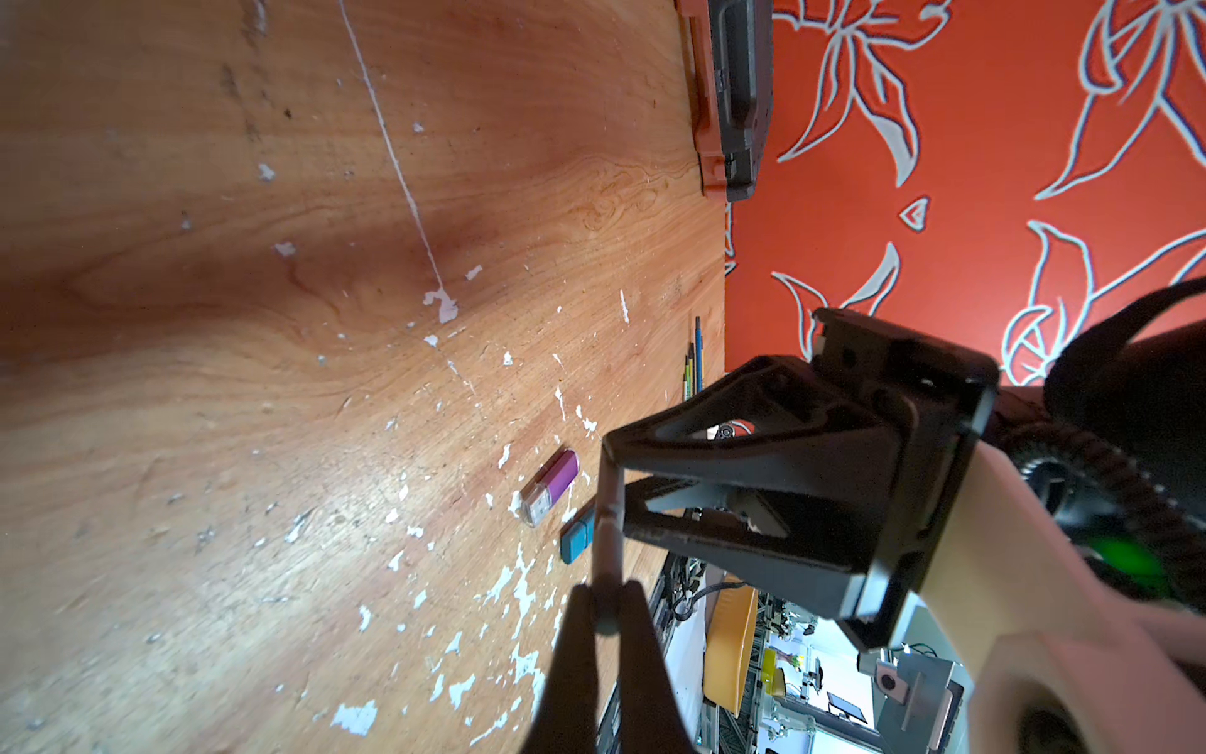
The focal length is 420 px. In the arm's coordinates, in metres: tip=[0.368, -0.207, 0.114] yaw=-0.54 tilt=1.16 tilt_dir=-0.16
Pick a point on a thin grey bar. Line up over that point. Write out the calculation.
Thin grey bar: pixel (610, 516)
Going straight down, the gripper lands at: (345, 519)
Error right in the image ≈ 0.020 m
Error up in the image ≈ 0.008 m
Image right, in the arm's axes = (cos(yaw), sin(yaw)) = (cos(-0.54), sin(-0.54)) = (0.858, -0.514)
Image up, in the arm's axes = (-sin(yaw), cos(yaw)) = (0.514, 0.858)
Move = error right × image right + error up × image up = 0.020 × (0.858, -0.514) + 0.008 × (0.514, 0.858) = (0.021, -0.003) m
Target = tip + move = (0.368, -0.207) + (0.021, -0.003) = (0.389, -0.210) m
Length of the move = √(0.021² + (-0.003)²) = 0.021 m
Already lined up (within 0.02 m)? 0.021 ≥ 0.02, so no
